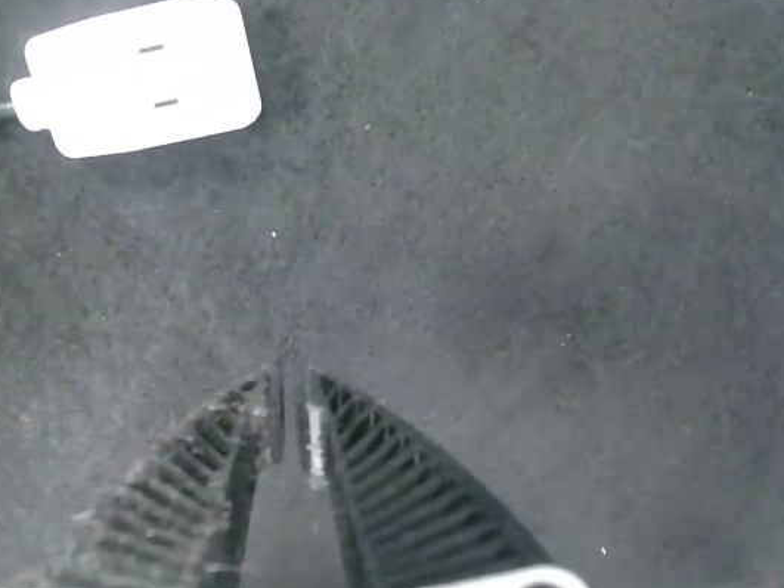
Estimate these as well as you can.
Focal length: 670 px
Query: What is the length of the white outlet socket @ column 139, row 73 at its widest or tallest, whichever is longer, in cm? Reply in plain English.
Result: The physical length of the white outlet socket @ column 139, row 73 comes to roughly 5.8 centimeters.
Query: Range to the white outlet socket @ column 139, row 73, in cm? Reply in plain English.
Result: The distance between the lens and the white outlet socket @ column 139, row 73 is 15.5 centimeters.
